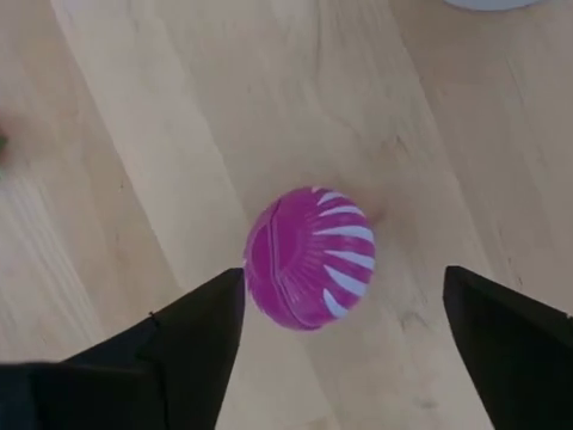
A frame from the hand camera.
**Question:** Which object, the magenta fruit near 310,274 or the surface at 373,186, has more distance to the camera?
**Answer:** the surface at 373,186

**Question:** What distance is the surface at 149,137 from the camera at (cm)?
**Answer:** approximately 18.5 centimeters

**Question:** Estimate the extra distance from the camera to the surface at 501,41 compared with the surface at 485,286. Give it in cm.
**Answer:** approximately 6.7 centimeters

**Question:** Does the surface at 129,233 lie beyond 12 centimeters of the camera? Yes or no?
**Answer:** yes

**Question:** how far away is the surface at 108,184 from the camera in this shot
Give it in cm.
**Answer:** approximately 19.1 centimeters

